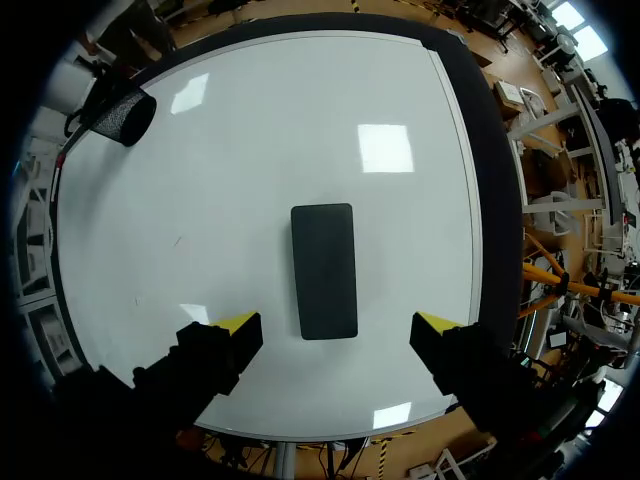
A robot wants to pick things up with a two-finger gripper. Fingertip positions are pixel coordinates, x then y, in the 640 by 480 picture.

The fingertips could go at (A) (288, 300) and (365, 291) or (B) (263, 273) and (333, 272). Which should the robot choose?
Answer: A

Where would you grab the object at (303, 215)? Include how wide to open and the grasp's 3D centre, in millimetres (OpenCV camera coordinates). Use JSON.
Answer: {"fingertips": [[286, 271], [362, 266]], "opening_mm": 69, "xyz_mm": [-7, 26, 187]}

